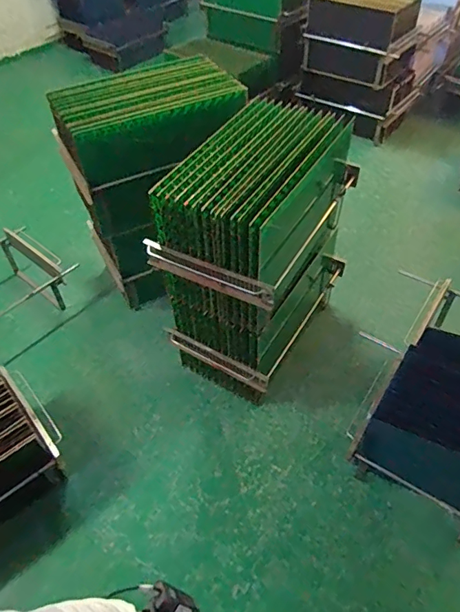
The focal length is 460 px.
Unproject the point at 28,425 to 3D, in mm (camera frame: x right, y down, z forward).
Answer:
(-576, 344, 1317)

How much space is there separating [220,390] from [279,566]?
610 mm

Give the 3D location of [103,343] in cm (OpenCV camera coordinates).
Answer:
(-51.6, 15.3, 187.9)

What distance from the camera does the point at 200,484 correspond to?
1.508 meters

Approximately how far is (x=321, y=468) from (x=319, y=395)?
0.277m

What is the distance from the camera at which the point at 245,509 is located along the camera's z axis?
1451 mm

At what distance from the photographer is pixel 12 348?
1.841m

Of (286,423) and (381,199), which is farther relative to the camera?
(381,199)

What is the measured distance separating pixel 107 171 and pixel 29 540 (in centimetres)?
119.6

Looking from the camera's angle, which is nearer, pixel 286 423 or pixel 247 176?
pixel 247 176

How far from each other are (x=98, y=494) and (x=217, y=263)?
863mm

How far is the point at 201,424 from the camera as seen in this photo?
5.383ft

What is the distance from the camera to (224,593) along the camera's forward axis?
1.304 m

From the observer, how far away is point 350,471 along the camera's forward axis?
1.485 m

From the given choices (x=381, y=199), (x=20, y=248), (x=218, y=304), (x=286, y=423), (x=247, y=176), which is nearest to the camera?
(x=247, y=176)

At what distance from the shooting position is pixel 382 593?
1302 mm

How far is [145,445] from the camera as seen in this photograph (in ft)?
5.247

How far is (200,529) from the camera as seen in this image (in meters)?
1.418

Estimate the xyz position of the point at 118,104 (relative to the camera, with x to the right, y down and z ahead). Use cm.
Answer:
(-36.5, -65.9, 150.2)

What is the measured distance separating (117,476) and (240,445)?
42.3cm

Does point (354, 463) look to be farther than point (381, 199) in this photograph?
No

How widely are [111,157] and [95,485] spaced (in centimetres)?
107.6

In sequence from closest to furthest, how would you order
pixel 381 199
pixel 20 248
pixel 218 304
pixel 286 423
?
pixel 218 304 < pixel 286 423 < pixel 20 248 < pixel 381 199
